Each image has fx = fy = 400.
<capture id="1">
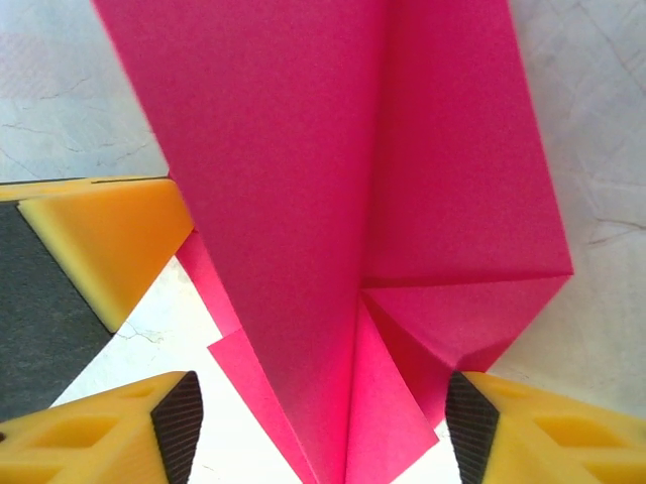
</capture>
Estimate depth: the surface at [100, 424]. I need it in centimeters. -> 7.2
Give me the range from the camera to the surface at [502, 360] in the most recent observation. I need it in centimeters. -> 9.8
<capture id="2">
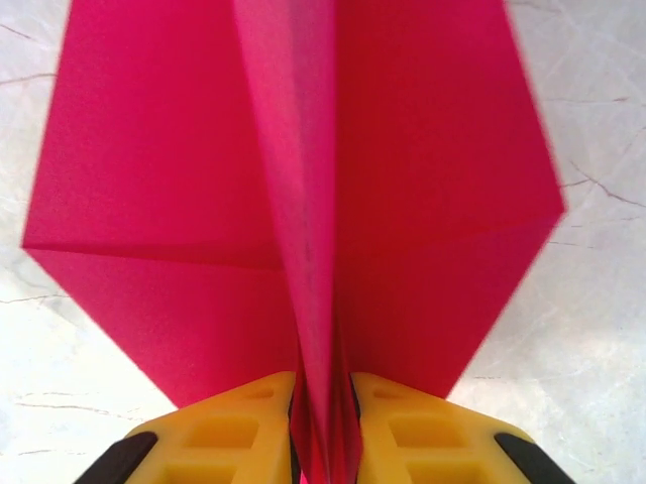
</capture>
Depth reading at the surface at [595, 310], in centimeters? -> 9.9
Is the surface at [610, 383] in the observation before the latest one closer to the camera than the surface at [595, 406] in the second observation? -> Yes.
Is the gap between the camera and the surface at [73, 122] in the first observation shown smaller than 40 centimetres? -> Yes.
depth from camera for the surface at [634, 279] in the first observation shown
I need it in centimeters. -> 7.8
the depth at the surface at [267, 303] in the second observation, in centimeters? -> 9.0
